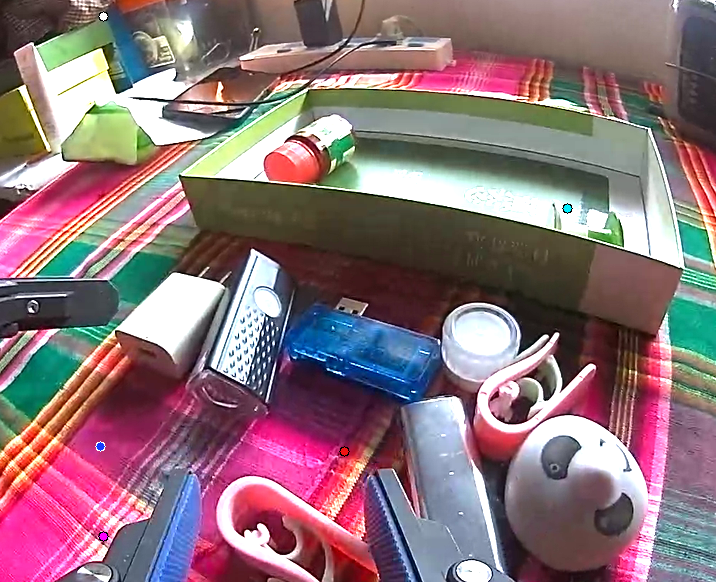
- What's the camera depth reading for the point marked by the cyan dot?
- 9.4 inches
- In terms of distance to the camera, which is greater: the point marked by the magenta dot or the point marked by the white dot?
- The point marked by the white dot
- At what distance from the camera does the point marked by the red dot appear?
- 5.7 inches
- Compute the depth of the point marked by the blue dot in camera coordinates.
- 6.0 inches
